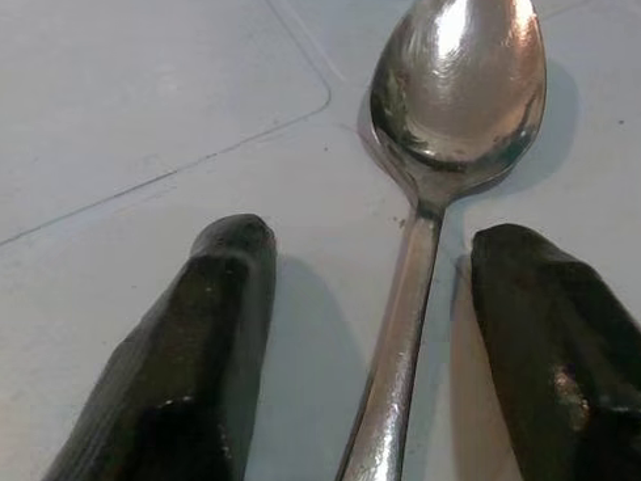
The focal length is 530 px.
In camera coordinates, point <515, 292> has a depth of 0.085 metres.
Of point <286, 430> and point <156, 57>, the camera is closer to point <286, 430>.
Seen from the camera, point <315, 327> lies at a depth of 0.097 metres.
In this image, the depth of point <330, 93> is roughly 0.138 metres.
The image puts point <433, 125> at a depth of 0.120 metres.
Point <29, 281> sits 0.105 metres from the camera.
